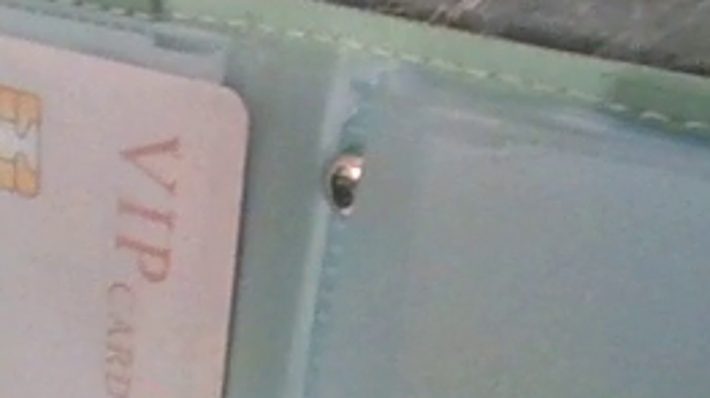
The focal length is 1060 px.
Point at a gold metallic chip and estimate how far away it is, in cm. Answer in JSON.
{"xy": [4, 125], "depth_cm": 12.0}
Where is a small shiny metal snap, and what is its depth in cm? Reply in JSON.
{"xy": [350, 174], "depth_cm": 10.2}
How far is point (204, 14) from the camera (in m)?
0.106
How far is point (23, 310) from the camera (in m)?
0.127
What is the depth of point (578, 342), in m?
0.094
